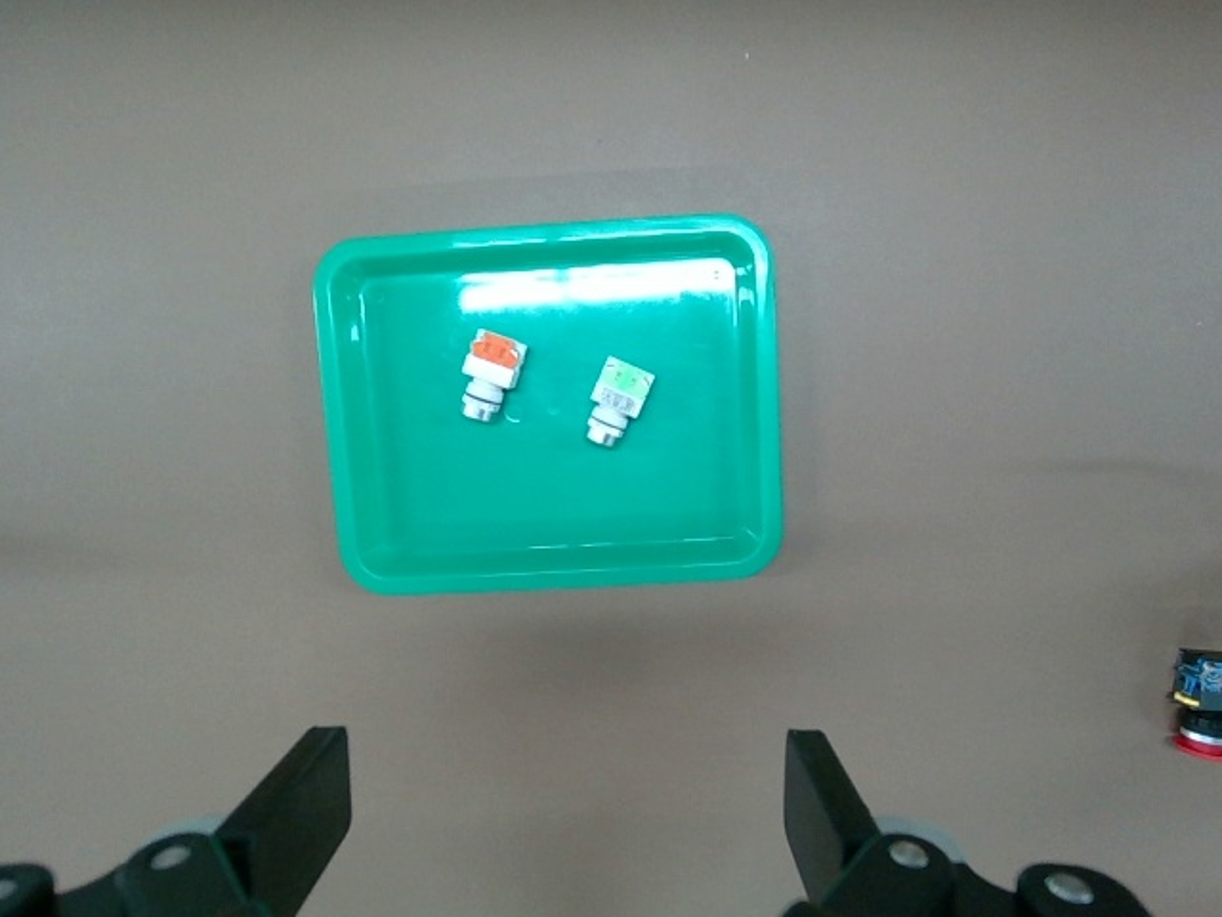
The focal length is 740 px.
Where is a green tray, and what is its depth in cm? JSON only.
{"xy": [451, 505], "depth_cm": 57.8}
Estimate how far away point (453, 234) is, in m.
0.53
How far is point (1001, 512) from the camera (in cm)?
56.7
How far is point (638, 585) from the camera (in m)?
0.58
